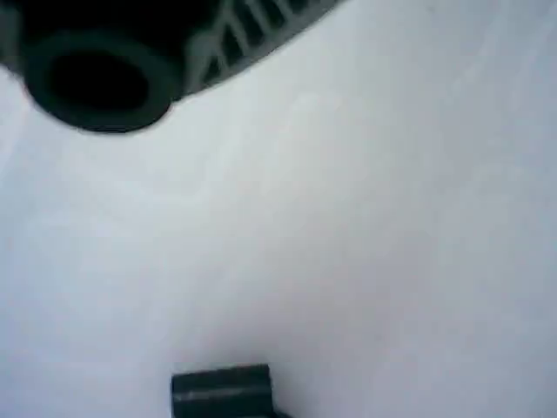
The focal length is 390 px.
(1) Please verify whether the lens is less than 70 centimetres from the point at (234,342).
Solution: yes
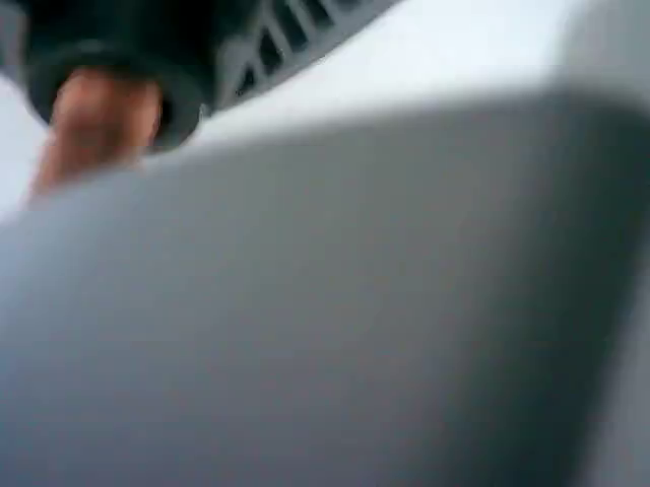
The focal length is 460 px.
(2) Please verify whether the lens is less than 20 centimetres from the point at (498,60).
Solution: no
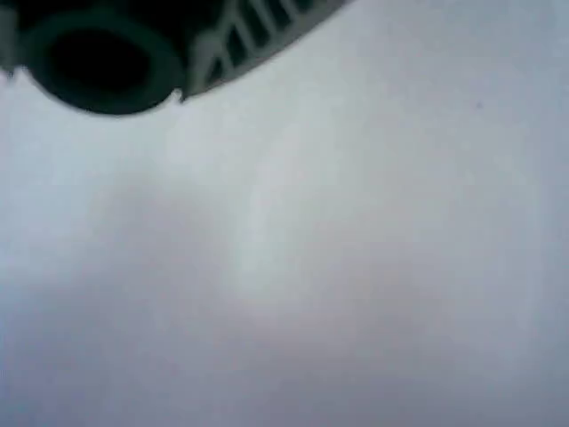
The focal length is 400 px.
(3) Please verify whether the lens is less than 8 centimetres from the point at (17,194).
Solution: no
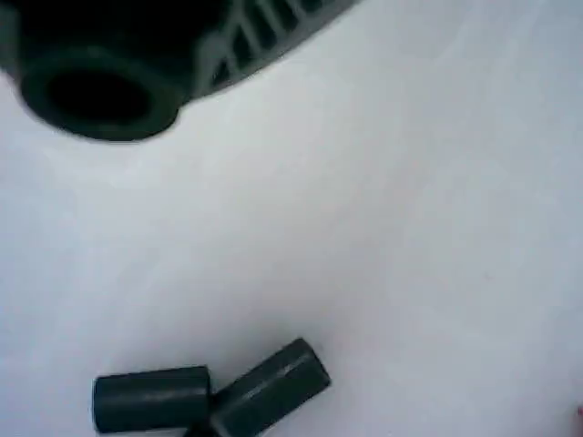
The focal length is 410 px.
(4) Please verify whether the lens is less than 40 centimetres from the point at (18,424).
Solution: yes
